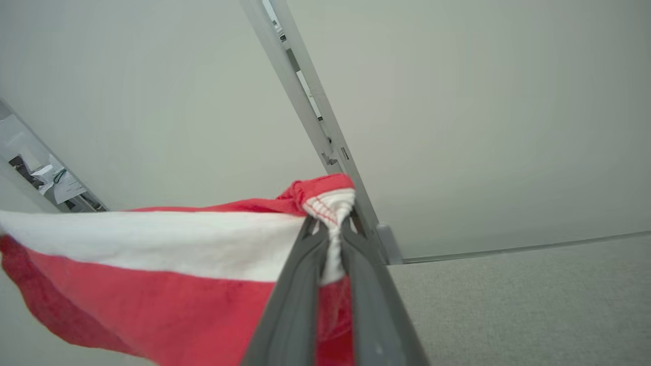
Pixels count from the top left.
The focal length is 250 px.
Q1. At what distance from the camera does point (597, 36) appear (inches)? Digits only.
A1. 15.1

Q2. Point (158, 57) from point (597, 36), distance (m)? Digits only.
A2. 0.890

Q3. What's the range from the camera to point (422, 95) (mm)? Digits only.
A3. 509

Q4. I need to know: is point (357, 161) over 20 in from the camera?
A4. Yes

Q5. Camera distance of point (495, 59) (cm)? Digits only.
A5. 44.3

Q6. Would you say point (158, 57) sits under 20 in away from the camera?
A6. No

